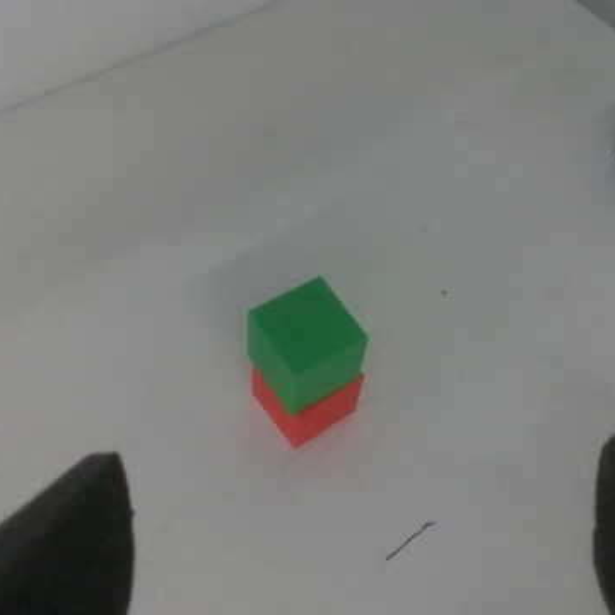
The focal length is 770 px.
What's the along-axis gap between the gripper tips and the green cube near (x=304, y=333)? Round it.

About 30 cm.

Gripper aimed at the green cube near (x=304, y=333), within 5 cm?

No.

